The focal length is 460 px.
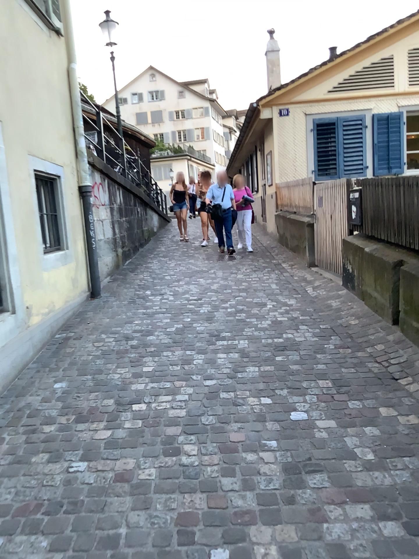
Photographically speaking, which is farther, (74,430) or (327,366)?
(327,366)

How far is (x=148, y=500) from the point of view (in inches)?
78.3

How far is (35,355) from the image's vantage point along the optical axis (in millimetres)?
3797

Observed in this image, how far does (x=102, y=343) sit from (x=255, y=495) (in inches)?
93.1

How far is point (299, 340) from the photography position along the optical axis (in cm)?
393

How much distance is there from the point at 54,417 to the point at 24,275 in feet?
4.42

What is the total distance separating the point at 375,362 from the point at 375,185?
177cm

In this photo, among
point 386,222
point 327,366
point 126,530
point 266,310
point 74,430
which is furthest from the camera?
point 266,310

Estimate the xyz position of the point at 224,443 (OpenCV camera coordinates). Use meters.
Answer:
(0.08, 0.88, 2.40)

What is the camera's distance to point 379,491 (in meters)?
2.01

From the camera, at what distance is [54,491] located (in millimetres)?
2072

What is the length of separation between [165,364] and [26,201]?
1767 mm

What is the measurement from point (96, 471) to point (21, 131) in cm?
282

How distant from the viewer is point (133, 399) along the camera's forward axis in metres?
2.94

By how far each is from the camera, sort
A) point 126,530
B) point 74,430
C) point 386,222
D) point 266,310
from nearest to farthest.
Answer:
point 126,530, point 74,430, point 386,222, point 266,310

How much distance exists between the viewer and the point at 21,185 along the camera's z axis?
372cm

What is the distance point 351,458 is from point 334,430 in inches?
10.4

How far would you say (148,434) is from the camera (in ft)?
8.26

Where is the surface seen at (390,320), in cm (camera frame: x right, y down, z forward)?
(160, 42, 408)

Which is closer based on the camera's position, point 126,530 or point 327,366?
point 126,530

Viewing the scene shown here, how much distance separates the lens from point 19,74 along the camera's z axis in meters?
3.77

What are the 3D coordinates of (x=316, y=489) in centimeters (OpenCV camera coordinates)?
(47, 94, 203)

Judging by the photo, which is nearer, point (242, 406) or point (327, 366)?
point (242, 406)
